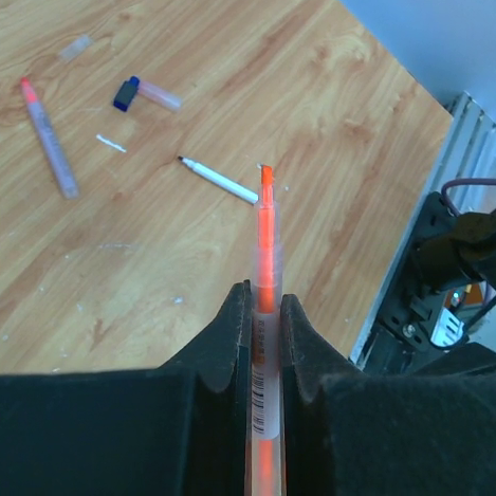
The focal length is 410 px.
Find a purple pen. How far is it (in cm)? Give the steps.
Pixel: (57, 160)
Endpoints: (22, 79), (74, 197)
Apparent span = √((74 − 22)² + (197 − 79)²) = 129 px
Real span ≈ 10.4 cm
Distance from the camera = focal length × real span ÷ apparent span = 410 × 10.4 ÷ 129 = 33.1 cm
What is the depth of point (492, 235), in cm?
36.4
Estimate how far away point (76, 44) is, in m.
0.354
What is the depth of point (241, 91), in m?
0.430
